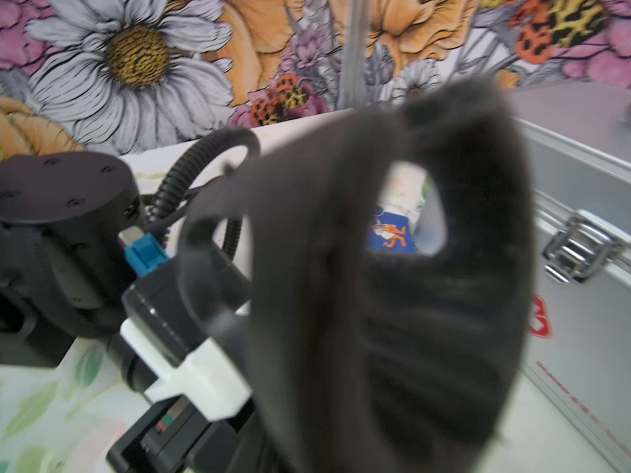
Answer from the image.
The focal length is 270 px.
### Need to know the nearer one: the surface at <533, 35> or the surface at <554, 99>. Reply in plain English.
Looks like the surface at <554, 99>.

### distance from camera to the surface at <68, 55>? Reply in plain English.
Roughly 16.2 inches from the viewpoint.

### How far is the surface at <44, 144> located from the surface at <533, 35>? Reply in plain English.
Straight line: 29.9 inches.

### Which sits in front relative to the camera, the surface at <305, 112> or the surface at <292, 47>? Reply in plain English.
Looks like the surface at <292, 47>.

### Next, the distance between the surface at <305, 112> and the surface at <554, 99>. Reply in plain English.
approx 21.0 inches

